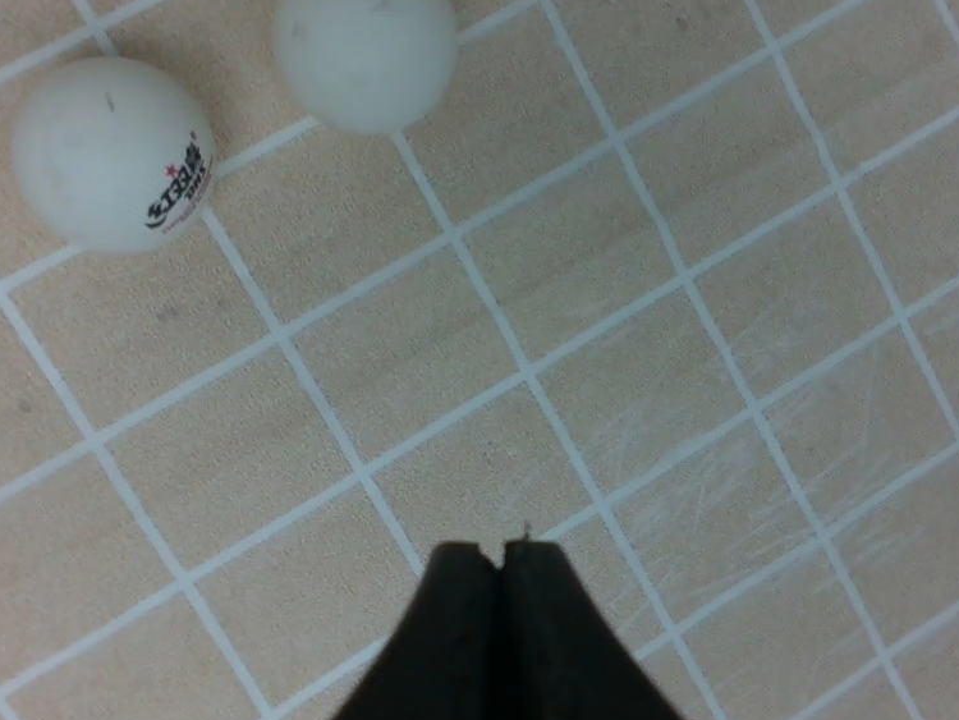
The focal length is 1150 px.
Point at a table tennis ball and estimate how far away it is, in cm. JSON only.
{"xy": [366, 35], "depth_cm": 23.2}
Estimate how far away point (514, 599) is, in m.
0.101
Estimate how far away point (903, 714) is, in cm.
31.7
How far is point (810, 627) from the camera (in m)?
0.308
